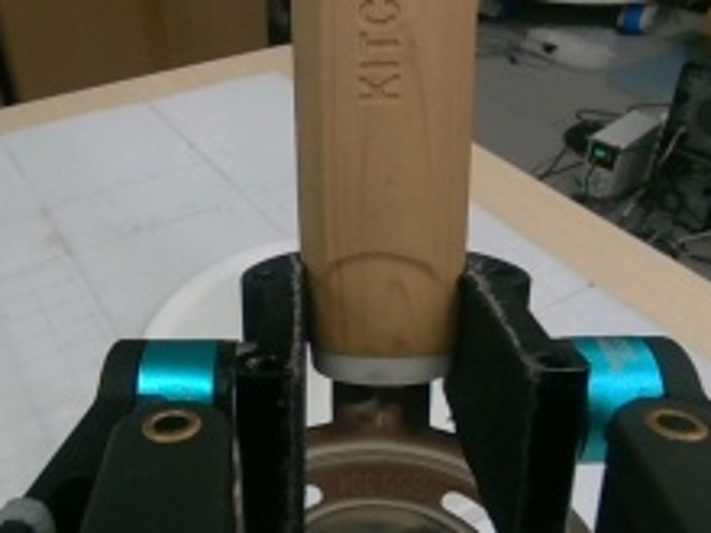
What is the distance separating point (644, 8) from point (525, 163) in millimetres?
1176

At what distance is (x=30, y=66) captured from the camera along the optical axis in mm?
1783

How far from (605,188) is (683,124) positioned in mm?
206

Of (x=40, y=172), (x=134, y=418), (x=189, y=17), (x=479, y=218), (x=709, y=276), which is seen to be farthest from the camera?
(x=189, y=17)

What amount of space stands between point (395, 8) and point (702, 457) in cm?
6.2

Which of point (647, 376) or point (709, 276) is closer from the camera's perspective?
point (647, 376)

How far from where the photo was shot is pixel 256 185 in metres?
0.508

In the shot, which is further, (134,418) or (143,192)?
(143,192)

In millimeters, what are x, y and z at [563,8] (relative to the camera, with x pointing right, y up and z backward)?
(813, 1015, -2848)

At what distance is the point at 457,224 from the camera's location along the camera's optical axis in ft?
0.329

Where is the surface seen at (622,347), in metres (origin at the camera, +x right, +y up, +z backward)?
(0.031, -0.009, -0.084)

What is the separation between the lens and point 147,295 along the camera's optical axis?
40.6 cm

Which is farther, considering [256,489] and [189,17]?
[189,17]

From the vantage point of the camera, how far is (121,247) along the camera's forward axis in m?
0.445

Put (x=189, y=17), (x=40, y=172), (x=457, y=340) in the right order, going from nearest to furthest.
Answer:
(x=457, y=340) < (x=40, y=172) < (x=189, y=17)

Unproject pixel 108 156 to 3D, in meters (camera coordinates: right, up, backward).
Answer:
(-0.194, 0.086, -0.540)

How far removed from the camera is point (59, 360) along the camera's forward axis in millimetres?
360

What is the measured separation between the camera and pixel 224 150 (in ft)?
1.816

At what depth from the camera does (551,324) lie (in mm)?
394

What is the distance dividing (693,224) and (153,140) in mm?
1348

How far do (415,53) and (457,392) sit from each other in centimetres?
4.7

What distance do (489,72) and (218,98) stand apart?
1.858m

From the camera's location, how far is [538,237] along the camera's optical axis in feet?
1.536
